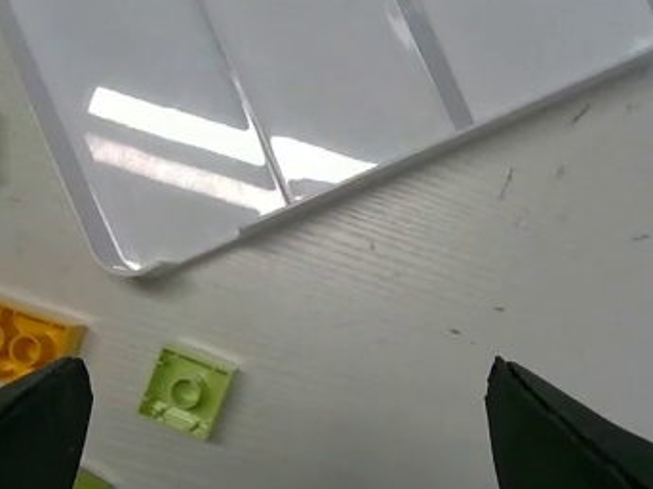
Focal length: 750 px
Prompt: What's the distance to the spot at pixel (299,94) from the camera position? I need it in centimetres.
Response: Close to 33.2 centimetres.

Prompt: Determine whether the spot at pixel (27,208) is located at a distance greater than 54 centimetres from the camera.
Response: no

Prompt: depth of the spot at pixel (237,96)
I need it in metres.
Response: That's 0.331 metres.

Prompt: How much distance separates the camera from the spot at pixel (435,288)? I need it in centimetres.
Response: The depth is 32.7 centimetres.

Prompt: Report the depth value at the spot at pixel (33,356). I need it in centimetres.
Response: 30.6 centimetres from the camera.

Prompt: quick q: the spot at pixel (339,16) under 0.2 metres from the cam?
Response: no

